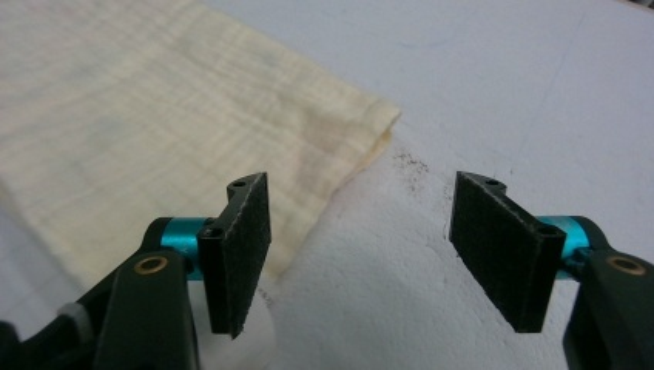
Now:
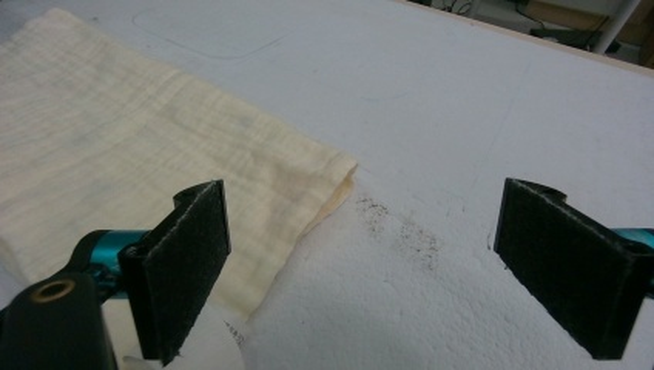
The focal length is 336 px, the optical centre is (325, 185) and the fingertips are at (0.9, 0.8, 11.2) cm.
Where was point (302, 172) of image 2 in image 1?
[337, 119]
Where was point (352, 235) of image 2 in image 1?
[389, 193]
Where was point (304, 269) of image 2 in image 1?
[337, 227]
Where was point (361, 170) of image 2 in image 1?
[399, 122]
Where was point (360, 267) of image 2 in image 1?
[399, 229]
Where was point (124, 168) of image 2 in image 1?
[132, 106]
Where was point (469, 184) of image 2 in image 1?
[518, 144]
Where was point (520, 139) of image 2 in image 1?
[573, 98]
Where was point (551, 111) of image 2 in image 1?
[608, 69]
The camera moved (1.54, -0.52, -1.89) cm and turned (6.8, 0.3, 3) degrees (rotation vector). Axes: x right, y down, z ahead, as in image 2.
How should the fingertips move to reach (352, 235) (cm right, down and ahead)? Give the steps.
Same point in image 1: (389, 193)
Lens distortion: small
Without the rotation = (389, 193) rotated by (-6.8, -0.3, -3) degrees = (389, 230)
Parallax in x = 389 − 352 = 37 px
Pixels from centre = 389 − 325 = 64 px
Depth = (focal length × move right − pixels from centre × move ahead) / parallax = (336 × 1.54 − 64 × (-1.89)) / 37 = (517.44 − (-120.96)) / 37 = 638.4 / 37 = 17.3 cm
Right of the camera = (x − centre x) × depth / focal length = (352 − 325) × 17.3 / 336 = 1.4 cm
Down from the camera = (y − centre y) × depth / focal length = (235 − 185) × 17.3 / 336 = 2.6 cm
Offset = (right, down, depth) − fingertips = (1.4, 2.6, 17.3) − (0.9, 0.8, 11.2) = (0.5, 1.8, 6.1) cm
Would closing now pinch that exact spot? no
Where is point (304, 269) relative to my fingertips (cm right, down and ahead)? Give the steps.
Same point in image 1: (337, 227)
Lens distortion: small
Without the rotation = (337, 227) rotated by (-6.8, -0.3, -3) degrees = (339, 268)
Parallax in x = 339 − 304 = 35 px
Pixels from centre = 339 − 325 = 14 px
Depth = (focal length × move right − pixels from centre × move ahead) / parallax = (336 × 1.54 − 14 × (-1.89)) / 35 = (517.44 − (-26.46)) / 35 = 543.9 / 35 = 15.5 cm
Right of the camera = (x − centre x) × depth / focal length = (304 − 325) × 15.5 / 336 = -1.0 cm
Down from the camera = (y − centre y) × depth / focal length = (269 − 185) × 15.5 / 336 = 3.9 cm
Offset = (right, down, depth) − fingertips = (-1.0, 3.9, 15.5) − (0.9, 0.8, 11.2) = (-1.9, 3.1, 4.3) cm
Would closing now pinch that exact spot? no
